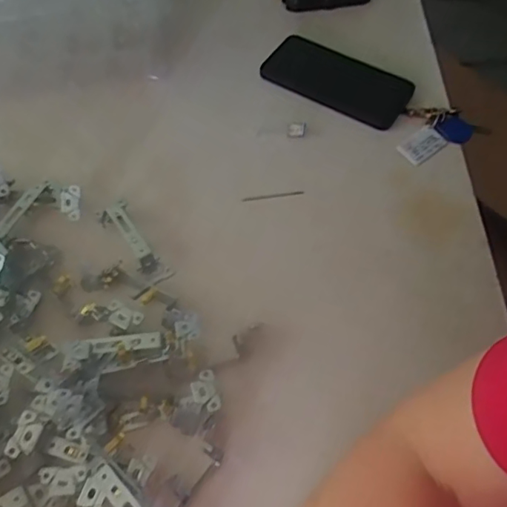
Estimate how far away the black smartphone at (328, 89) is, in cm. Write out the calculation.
Opposite edges: (269, 55), (404, 109)
Actual size across the view ≈ 16.1 cm
Size in the image = √((404 − 269)² + (109 − 55)²) = 145 px
Focal length ≈ 540 px
Distance = focal length × actual size / size in the image = 540 × 16.1 / 145 = 60.0 cm
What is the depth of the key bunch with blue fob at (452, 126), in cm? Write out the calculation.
Opposite edges: (403, 111), (490, 134)
Actual size across the view ≈ 9.5 cm
Size in the image = √((490 − 403)² + (134 − 111)²) = 90 px
Distance = focal length × actual size / size in the image = 540 × 9.5 / 90 = 57.0 cm
